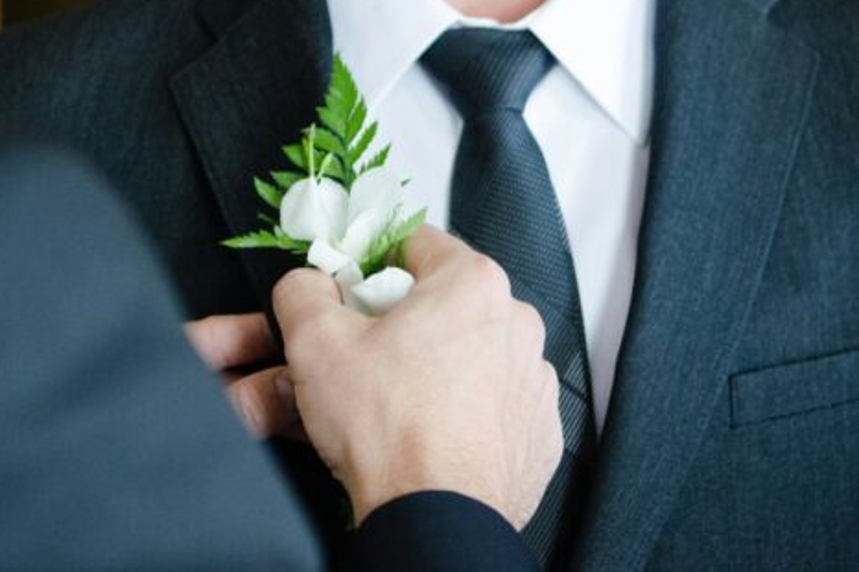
<question>Do you think point (4, 220) or the necktie knot located at (487, 69) is closer to the camera? Return JSON.</question>
<answer>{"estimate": "point (4, 220)"}</answer>
<question>Estimate the camera's range to the dark gray necktie located at (518, 233). I need it in mm. Return JSON.</question>
<answer>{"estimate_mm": 1027}</answer>
<question>Identify the one closer to the camera: point (476, 329) or point (424, 63). Return JSON.</question>
<answer>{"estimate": "point (476, 329)"}</answer>
